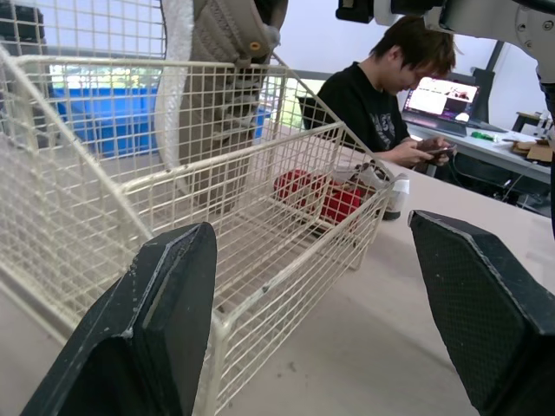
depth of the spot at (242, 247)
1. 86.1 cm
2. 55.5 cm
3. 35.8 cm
3. 35.8 cm
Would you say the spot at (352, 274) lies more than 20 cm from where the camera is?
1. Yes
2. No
1. Yes
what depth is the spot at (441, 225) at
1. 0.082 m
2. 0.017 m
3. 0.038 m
1. 0.082 m
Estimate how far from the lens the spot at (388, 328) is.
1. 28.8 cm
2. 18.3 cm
1. 28.8 cm
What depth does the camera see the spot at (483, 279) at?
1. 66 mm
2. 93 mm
1. 66 mm
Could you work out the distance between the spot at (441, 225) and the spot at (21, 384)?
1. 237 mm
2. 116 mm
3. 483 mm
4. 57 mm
1. 237 mm
